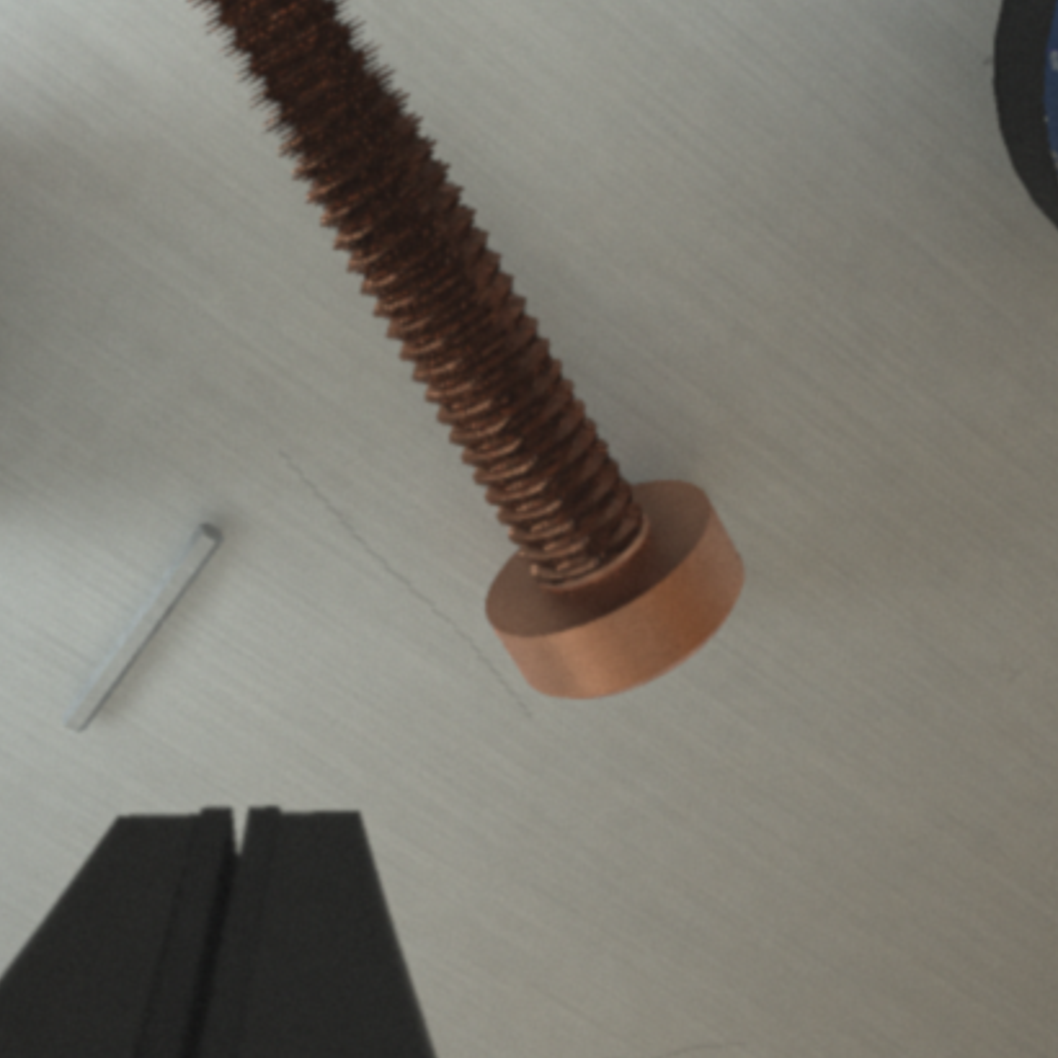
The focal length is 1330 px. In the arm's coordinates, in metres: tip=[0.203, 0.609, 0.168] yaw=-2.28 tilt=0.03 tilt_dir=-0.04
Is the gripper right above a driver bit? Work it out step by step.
Driver bit: pixel (143, 625)
Going straight down, the gripper lands at: (343, 471)
Offset right in the picture ≈ -0.029 m
Offset up in the picture ≈ -0.021 m
Picture right, in the arm's axes = (cos(yaw), sin(yaw)) = (cos(-2.28), sin(-2.28)) = (-0.651, -0.759)
Picture up, in the arm's axes = (-sin(yaw), cos(yaw)) = (0.759, -0.651)
Move = offset right · picture right + offset up · picture up = -0.029 · (-0.651, -0.759) + (-0.021) · (0.759, -0.651) = (0.003, 0.036) m
Goal = tip + move = (0.203, 0.609) + (0.003, 0.036) = (0.206, 0.645) m
Distance to move = √(0.003² + 0.036²) = 0.036 m
Lined up (within 0.02 m)? 0.036 ≥ 0.02, so no
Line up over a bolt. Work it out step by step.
Bolt: pixel (452, 310)
Going straight down, the gripper lands at: (343, 471)
Offset right in the picture ≈ 0.015 m
Offset up in the picture ≈ 0.027 m
Picture right, in the arm's axes = (cos(yaw), sin(yaw)) = (cos(-2.28), sin(-2.28)) = (-0.651, -0.759)
Picture up, in the arm's axes = (-sin(yaw), cos(yaw)) = (0.759, -0.651)
Move = offset right · picture right + offset up · picture up = 0.015 · (-0.651, -0.759) + 0.027 · (0.759, -0.651) = (0.011, -0.029) m
Goal = tip + move = (0.203, 0.609) + (0.011, -0.029) = (0.214, 0.580) m
Distance to move = √(0.011² + (-0.029)²) = 0.031 m
Already lined up (within 0.02 m)? 0.031 ≥ 0.02, so no
